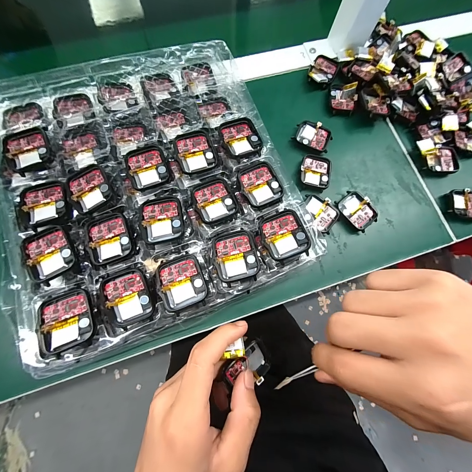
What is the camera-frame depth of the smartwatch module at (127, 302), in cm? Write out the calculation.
Opposite edges: (118, 275), (134, 323)
Real size across the line of sight ≈ 4.2 cm
Apparent size = √((134 - 118)² + (323 - 275)²) = 51 px
Focal length ≈ 220 px
Depth = focal length · real size / apparent size = 220 · 4.2 / 51 = 18.1 cm
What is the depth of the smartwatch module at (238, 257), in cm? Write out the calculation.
Opposite edges: (227, 233), (239, 281)
Real size across the line of sight ≈ 4.3 cm
Apparent size = √((239 - 227)² + (281 - 233)²) = 49 px
Depth = focal length · real size / apparent size = 220 · 4.3 / 49 = 19.3 cm
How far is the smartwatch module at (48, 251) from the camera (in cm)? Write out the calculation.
Opposite edges: (25, 265), (72, 245)
Real size across the line of sight ≈ 4.3 cm
Apparent size = √((72 - 25)² + (265 - 245)²) = 51 px
Depth = focal length · real size / apparent size = 220 · 4.3 / 51 = 18.5 cm
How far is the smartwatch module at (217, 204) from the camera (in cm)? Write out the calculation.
Opposite edges: (213, 180), (229, 220)
Real size across the line of sight ≈ 4.2 cm
Apparent size = √((229 - 213)² + (220 - 180)²) = 43 px
Depth = focal length · real size / apparent size = 220 · 4.2 / 43 = 21.5 cm
